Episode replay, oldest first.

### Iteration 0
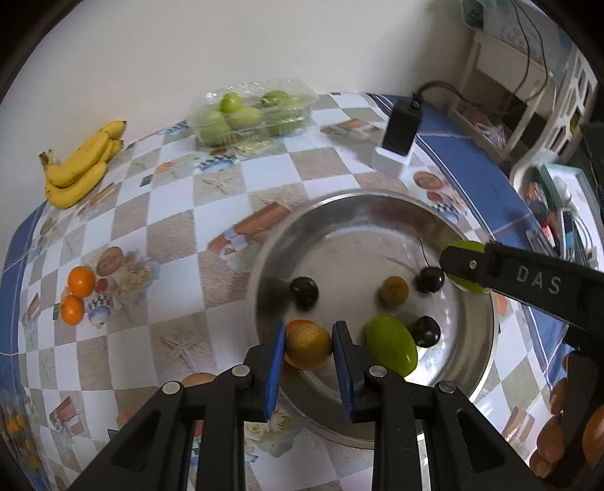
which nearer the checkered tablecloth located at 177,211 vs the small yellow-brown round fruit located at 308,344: small yellow-brown round fruit
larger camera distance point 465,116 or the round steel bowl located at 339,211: point 465,116

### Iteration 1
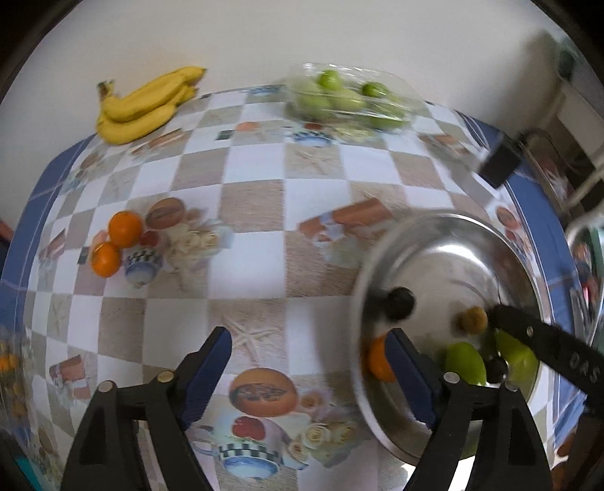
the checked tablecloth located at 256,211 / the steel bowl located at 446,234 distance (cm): 18.7
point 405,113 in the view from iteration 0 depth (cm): 20.4

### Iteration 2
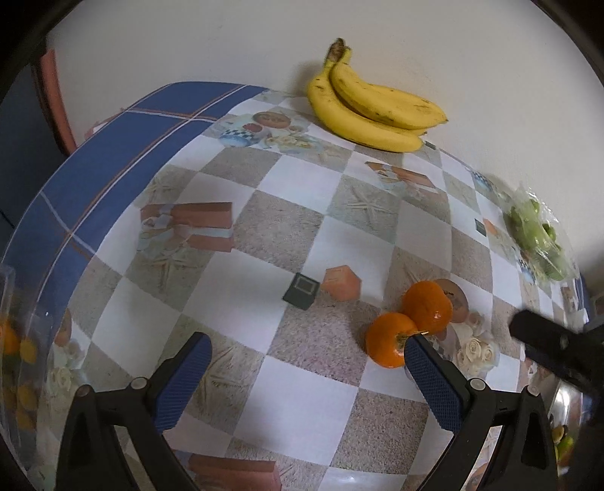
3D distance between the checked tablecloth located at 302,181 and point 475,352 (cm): 23.2
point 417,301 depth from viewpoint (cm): 14.4

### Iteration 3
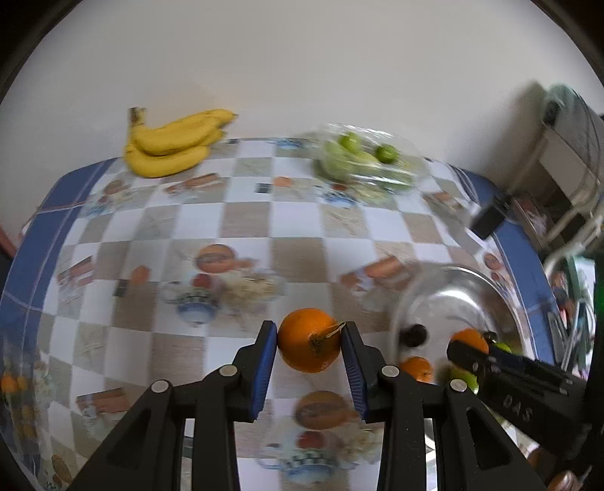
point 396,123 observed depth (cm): 39.8
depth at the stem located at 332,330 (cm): 11.7
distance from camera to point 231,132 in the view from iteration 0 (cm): 27.5
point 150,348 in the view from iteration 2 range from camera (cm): 12.8
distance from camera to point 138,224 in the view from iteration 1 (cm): 18.8
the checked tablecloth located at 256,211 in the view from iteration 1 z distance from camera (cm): 21.5
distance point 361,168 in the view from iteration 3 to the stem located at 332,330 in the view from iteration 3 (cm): 28.3
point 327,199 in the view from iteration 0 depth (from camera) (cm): 21.4
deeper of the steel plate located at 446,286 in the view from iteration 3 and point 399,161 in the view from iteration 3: point 399,161 in the view from iteration 3
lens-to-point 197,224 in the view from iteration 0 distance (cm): 23.6
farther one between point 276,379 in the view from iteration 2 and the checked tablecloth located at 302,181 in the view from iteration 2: checked tablecloth located at 302,181 in the view from iteration 2
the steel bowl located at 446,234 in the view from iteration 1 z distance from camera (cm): 19.8
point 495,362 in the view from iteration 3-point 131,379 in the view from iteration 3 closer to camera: point 495,362 in the view from iteration 3
